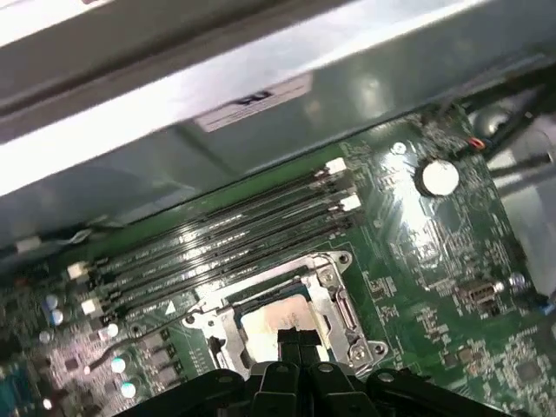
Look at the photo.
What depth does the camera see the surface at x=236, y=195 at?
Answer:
19.8 cm
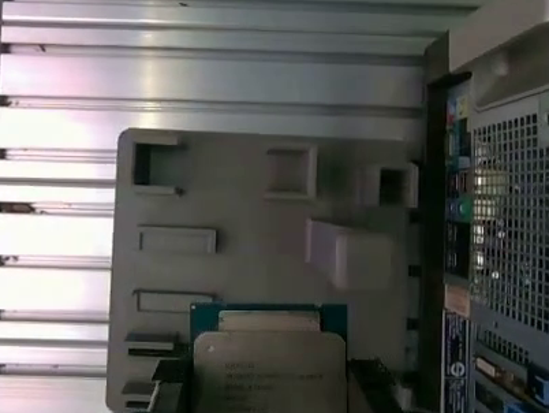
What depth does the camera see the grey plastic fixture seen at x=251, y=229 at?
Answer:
39.6 cm
